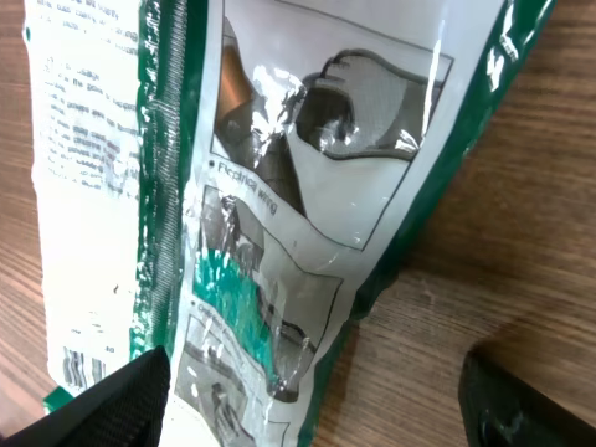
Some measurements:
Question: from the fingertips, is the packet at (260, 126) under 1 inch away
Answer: no

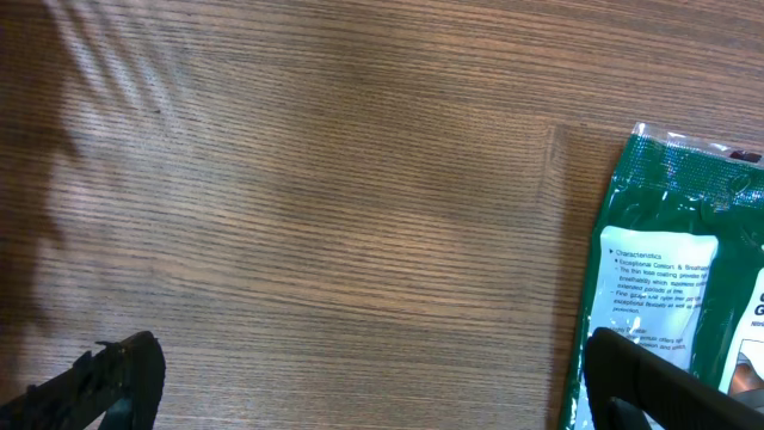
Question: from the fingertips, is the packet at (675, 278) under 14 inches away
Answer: yes

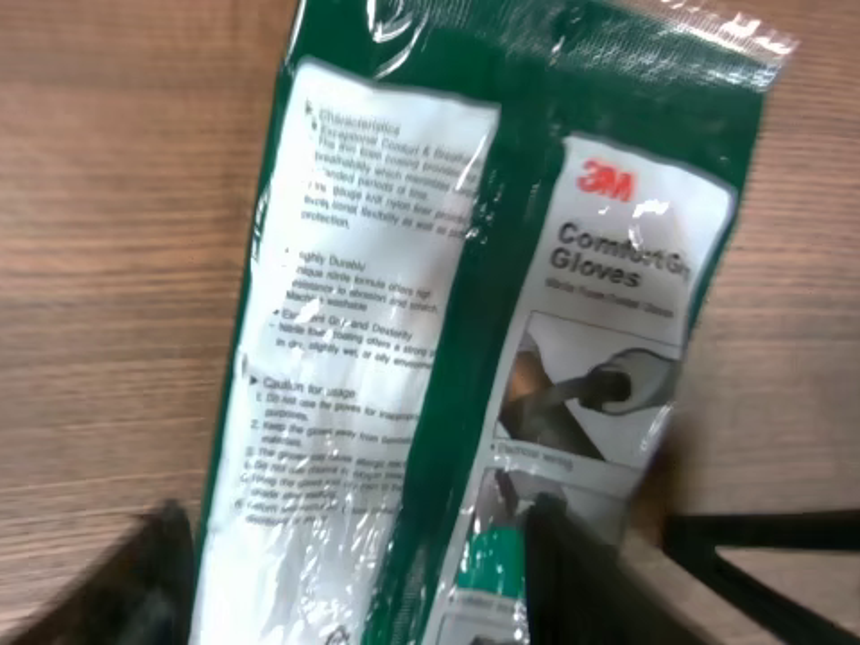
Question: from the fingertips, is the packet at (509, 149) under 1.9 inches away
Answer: no

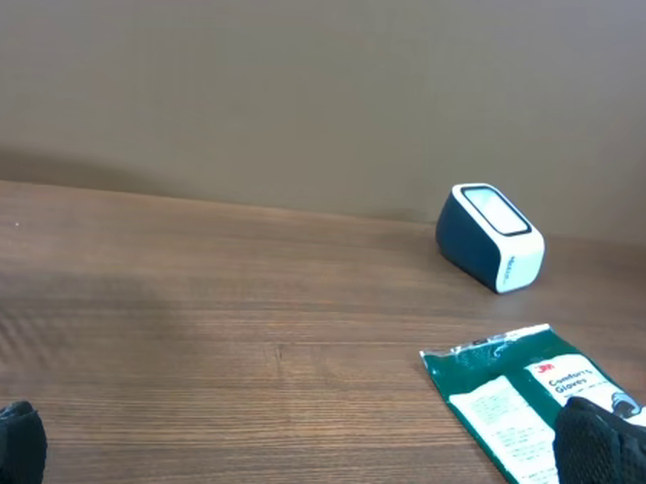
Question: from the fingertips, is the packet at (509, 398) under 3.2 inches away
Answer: yes

